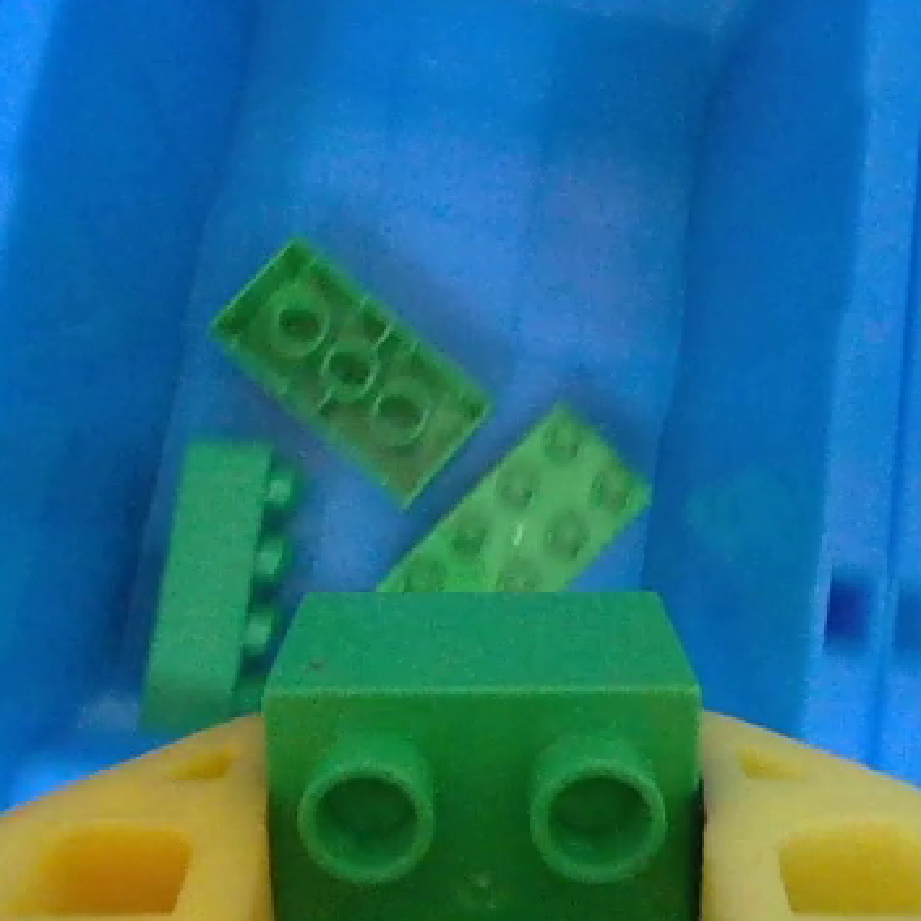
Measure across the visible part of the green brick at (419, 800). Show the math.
Real size ~ 3.1 cm
Edges: (270, 800), (697, 800)
Size in the image = 697 - 270 = 427 px
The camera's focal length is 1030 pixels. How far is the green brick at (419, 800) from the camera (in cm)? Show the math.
Depth = focal length * real size / size in the image = 1030 * 3.1 / 427 = 7.5 cm
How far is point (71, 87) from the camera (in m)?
0.174
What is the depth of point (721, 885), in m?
0.068
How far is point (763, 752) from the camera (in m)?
0.082
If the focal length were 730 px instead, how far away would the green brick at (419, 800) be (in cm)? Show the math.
Depth = focal length * real size / size in the image = 730 * 3.1 / 427 = 5.3 cm
